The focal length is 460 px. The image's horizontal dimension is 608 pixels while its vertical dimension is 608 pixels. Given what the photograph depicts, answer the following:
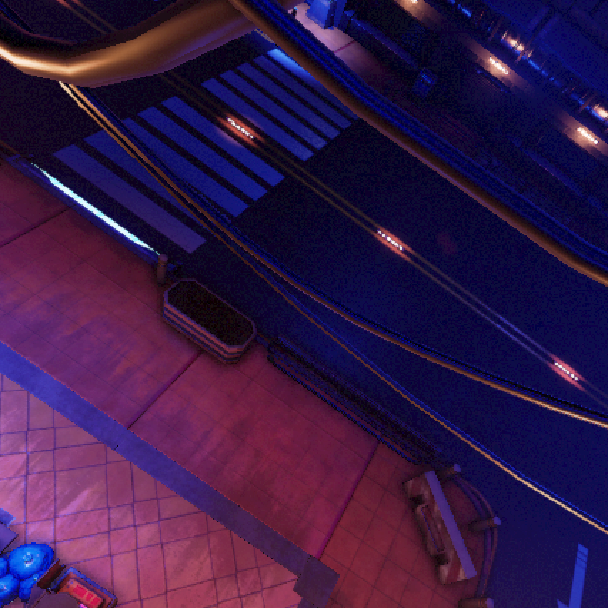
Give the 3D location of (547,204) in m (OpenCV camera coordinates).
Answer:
(10.93, -4.35, 19.89)

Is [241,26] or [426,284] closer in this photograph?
[241,26]

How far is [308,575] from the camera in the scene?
30.2 feet

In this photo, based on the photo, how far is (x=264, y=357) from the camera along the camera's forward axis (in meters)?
12.0

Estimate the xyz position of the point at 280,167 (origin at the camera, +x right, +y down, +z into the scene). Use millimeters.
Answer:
(-695, -4615, 16711)

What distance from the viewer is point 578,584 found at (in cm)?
1104

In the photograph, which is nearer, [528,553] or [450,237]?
[528,553]

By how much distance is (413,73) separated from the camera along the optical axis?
22828mm

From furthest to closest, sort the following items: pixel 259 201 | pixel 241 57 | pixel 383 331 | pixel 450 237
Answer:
1. pixel 241 57
2. pixel 450 237
3. pixel 259 201
4. pixel 383 331

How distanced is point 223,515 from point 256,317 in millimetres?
5308

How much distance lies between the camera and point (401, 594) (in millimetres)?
9510

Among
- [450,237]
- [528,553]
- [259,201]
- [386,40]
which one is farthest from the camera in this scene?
[386,40]

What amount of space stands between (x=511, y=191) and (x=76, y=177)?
14.2 metres

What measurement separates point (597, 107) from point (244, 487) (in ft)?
69.2

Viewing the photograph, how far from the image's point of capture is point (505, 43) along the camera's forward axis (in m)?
20.3

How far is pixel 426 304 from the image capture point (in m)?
15.2

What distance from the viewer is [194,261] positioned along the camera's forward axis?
13282mm

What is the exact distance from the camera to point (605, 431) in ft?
47.8

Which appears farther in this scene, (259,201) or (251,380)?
(259,201)

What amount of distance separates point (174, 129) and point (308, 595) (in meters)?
14.2

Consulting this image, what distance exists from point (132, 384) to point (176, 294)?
7.64ft

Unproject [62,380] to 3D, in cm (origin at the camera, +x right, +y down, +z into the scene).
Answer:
(-505, 170, 1020)

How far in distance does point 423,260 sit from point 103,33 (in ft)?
44.0
